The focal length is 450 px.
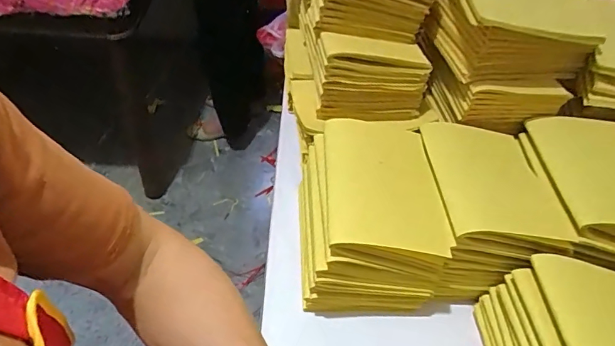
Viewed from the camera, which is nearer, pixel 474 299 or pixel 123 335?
pixel 474 299

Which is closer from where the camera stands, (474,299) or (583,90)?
(474,299)

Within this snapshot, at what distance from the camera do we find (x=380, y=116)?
1.726 feet

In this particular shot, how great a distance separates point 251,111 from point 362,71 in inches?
55.88

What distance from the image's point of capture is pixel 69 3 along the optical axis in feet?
3.516

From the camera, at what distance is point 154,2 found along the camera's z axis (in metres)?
1.752

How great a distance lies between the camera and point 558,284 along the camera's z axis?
38.0 cm

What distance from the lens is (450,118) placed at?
0.535 metres

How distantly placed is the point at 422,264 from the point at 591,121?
0.289 meters

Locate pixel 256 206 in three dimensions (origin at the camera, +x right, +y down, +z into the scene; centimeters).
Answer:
(-18.6, 12.4, 165.3)

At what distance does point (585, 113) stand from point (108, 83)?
5.723ft

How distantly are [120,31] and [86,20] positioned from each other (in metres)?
0.081

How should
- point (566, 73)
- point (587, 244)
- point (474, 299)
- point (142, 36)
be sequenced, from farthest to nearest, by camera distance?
point (142, 36)
point (566, 73)
point (474, 299)
point (587, 244)

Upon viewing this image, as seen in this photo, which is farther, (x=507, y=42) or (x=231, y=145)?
(x=231, y=145)

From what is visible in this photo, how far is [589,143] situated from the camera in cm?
50.0

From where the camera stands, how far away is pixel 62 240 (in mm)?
246

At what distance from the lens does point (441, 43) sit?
1.703 feet

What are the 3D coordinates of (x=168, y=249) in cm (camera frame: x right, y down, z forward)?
(-9.7, 5.4, 31.4)

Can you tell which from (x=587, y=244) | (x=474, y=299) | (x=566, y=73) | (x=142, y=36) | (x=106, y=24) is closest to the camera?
(x=587, y=244)

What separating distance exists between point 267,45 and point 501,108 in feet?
3.230

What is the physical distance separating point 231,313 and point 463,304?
271 mm

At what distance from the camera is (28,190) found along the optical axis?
0.712 feet

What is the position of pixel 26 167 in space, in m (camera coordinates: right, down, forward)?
(-0.137, -0.003, 0.218)
